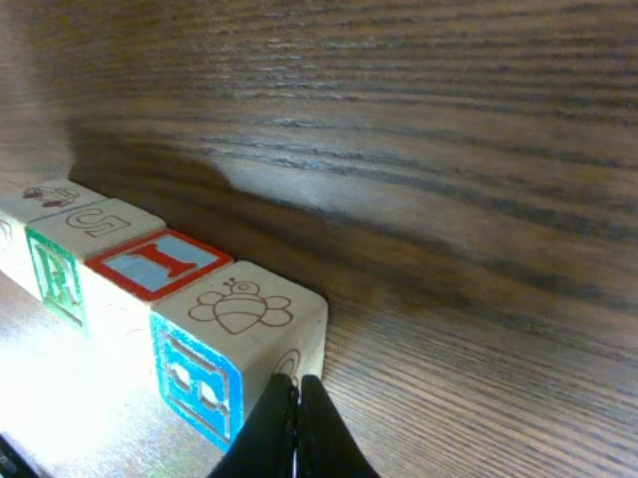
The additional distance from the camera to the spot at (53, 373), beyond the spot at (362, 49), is 17cm.
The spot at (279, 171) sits 10cm from the camera.
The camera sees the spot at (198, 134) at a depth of 11cm.
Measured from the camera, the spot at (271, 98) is 10cm away.
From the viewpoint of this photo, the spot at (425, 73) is 8cm away.
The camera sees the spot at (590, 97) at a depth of 6cm.
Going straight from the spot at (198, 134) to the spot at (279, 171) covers 3cm.
